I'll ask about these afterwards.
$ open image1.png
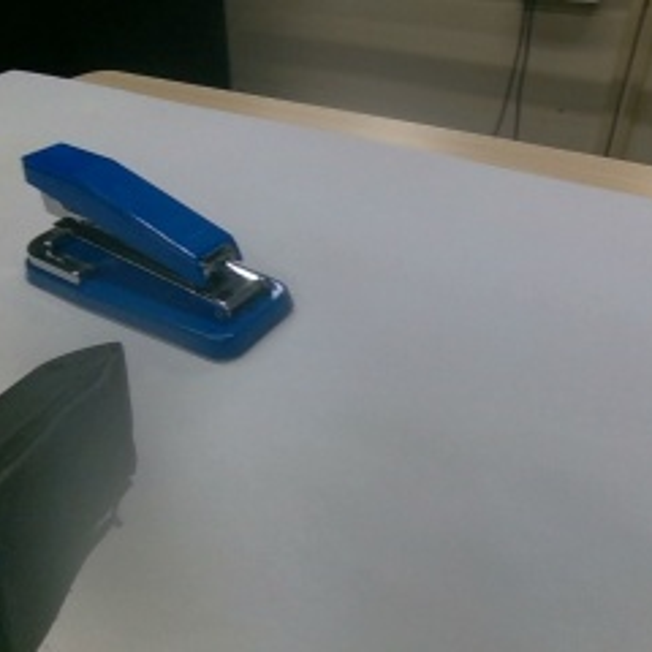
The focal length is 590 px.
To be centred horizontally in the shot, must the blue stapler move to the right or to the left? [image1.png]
Right.

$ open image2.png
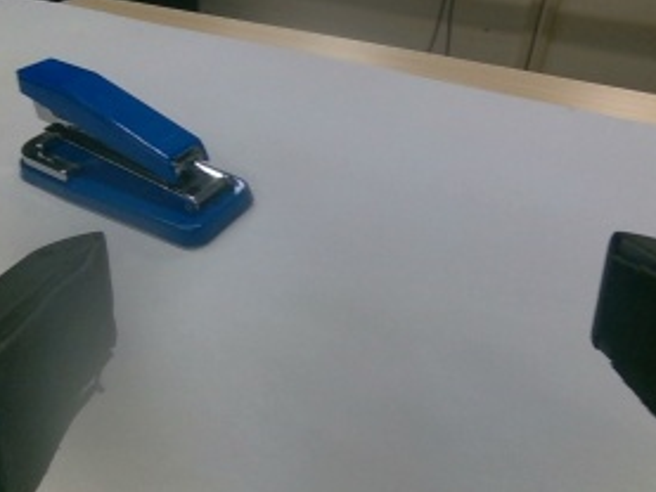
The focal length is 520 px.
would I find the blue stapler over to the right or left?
Left.

